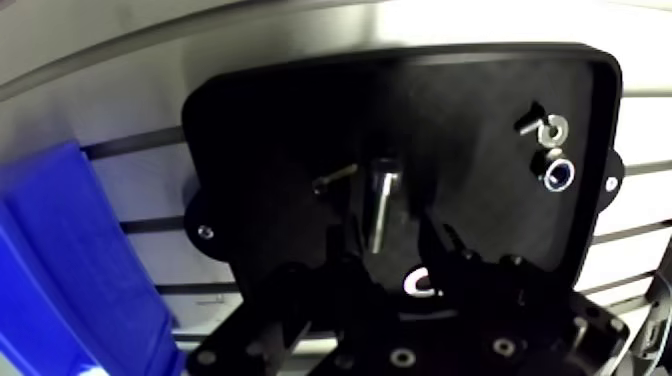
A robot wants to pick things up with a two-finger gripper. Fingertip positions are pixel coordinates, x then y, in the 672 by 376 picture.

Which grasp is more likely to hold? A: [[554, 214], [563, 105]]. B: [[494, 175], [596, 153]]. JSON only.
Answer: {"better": "A", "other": "blocked"}

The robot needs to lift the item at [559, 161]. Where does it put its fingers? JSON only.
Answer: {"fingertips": [[551, 200], [556, 126]]}

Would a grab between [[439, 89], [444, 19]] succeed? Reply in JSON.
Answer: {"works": true}

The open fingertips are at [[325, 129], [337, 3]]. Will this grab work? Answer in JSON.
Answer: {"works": false, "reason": "off_balance"}

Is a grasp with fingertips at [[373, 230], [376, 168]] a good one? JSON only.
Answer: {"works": false, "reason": "too_narrow"}

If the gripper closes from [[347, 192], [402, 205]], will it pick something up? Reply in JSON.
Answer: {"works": true}

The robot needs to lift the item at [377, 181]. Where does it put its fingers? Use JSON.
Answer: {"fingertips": [[339, 196], [409, 204]]}

